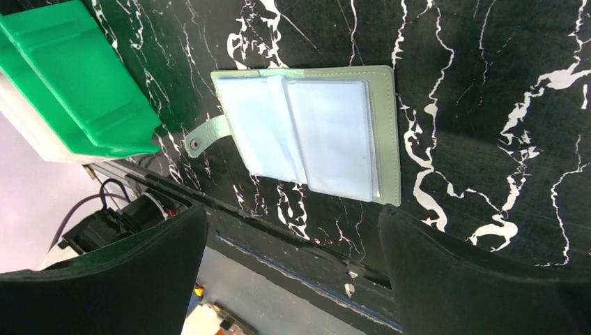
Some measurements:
How far does the hand need to go straight ahead to be even with the green bin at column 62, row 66?
=> 18.4cm
What side-to-side motion aligns the claw with the green bin?
=> 21.7cm to the left
